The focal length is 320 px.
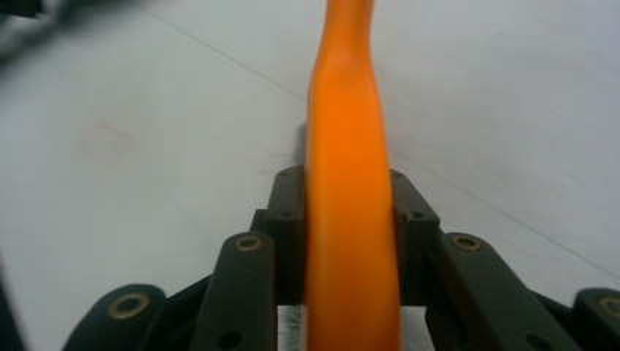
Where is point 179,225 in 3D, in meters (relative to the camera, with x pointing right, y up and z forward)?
(-0.071, -0.028, 0.173)

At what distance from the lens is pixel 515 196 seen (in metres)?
0.128

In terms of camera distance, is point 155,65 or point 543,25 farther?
point 155,65

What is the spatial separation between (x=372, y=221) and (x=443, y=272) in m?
0.021

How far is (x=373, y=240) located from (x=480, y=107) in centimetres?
10.6

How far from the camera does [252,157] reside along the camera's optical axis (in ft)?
0.580

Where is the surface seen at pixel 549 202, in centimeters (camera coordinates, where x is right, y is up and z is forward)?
(9.4, -1.1, 12.3)

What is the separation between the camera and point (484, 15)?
169 millimetres

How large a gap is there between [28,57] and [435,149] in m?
0.388

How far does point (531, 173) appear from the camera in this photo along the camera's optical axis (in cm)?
13.0

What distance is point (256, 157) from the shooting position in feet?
0.577

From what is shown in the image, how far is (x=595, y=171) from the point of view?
12.3 cm

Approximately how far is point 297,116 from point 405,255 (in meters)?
0.118

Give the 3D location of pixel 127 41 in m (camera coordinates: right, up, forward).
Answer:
(-0.155, 0.114, 0.269)

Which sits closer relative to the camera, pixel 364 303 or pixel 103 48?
pixel 364 303

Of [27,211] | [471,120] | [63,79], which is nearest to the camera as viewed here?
[471,120]

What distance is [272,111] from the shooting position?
18.5 centimetres

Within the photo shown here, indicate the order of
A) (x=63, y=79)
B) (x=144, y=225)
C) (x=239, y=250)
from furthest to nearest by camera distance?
(x=63, y=79)
(x=144, y=225)
(x=239, y=250)

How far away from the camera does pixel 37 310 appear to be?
0.593 feet

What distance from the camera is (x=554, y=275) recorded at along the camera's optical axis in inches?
4.46

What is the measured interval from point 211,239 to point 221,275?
0.109 metres

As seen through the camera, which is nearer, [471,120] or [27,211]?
[471,120]

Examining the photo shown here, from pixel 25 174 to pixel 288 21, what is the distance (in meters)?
0.225
